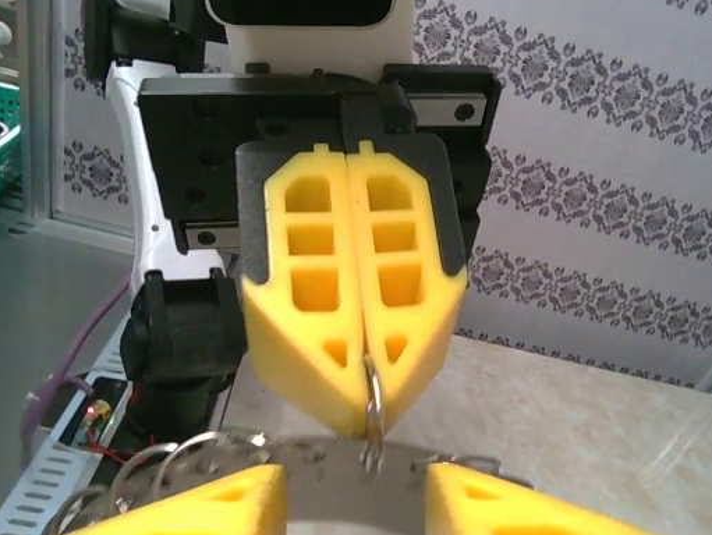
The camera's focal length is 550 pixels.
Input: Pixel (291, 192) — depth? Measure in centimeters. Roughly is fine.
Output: 13 cm
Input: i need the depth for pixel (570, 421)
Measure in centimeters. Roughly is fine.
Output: 63 cm
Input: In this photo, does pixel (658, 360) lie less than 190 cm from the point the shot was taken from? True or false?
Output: True
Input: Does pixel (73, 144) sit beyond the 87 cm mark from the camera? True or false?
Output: False
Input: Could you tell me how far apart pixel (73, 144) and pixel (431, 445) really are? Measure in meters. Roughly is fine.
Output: 0.55 m
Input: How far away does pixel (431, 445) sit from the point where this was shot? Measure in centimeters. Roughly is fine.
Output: 54 cm
